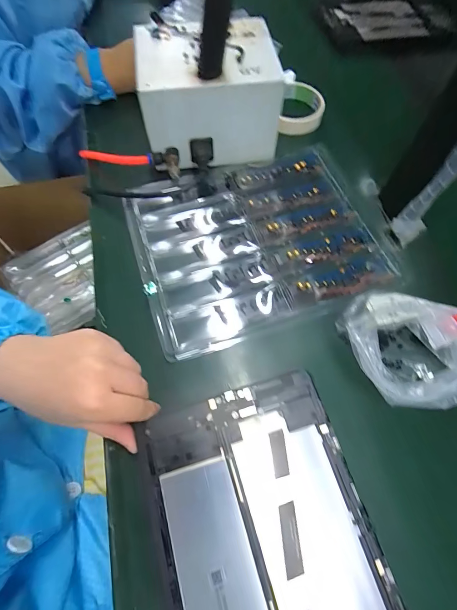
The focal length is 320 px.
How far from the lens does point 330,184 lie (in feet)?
1.326

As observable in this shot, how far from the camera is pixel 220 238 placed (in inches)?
14.37

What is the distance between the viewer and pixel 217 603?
0.721ft

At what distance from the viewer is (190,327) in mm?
326

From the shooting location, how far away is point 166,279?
1.126ft

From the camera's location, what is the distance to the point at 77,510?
1.148ft

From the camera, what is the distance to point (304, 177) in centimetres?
41.0

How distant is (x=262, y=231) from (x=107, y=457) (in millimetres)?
281

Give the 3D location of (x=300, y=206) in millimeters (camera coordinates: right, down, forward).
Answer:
(89, -122, 395)

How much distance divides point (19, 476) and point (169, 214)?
313mm

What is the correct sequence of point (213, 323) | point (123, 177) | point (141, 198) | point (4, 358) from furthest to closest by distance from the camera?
point (123, 177) → point (141, 198) → point (213, 323) → point (4, 358)

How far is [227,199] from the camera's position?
1.292ft

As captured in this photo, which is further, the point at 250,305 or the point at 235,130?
the point at 235,130

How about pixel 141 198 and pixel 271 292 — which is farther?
pixel 141 198

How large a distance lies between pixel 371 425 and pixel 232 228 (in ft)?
1.641

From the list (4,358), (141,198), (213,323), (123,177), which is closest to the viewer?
(4,358)

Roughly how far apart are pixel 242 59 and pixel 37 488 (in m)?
0.497

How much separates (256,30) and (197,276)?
0.985ft

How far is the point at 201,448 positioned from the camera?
25.8 cm

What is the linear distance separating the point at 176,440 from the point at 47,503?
165 mm

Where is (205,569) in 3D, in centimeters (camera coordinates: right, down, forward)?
(-1.6, 19.0, 22.9)

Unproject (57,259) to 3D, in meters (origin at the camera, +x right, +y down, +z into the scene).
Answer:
(-0.360, -0.095, 0.672)

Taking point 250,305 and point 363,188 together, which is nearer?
point 250,305
